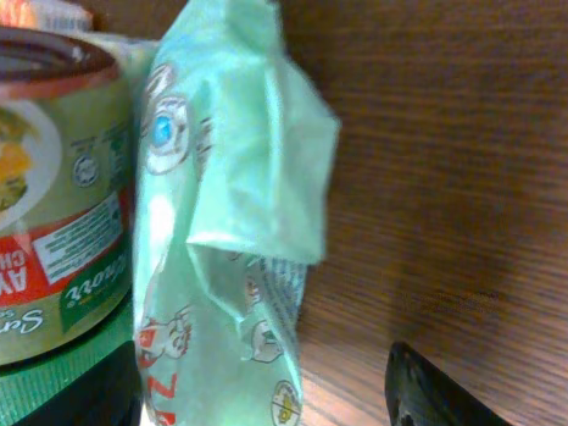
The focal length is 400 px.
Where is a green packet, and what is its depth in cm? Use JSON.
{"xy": [238, 127], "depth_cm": 6.9}
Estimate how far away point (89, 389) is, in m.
0.07
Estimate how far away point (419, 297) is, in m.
0.10
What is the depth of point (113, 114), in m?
0.08
